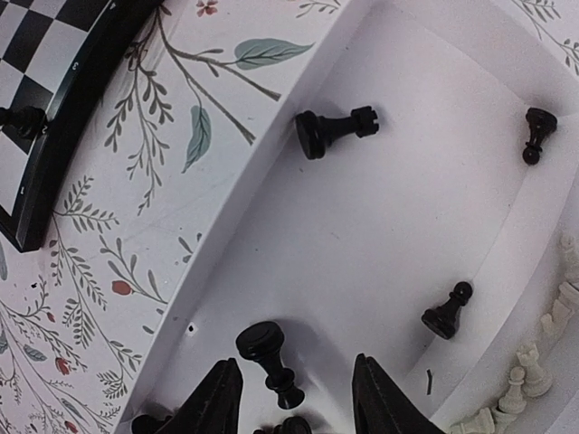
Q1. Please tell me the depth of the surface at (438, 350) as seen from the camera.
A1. 4.4 inches

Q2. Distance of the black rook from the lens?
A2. 4.1 inches

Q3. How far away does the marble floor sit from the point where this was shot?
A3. I can't spot any marble floor.

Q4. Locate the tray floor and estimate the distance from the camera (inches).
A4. (380, 208), 4.5 inches

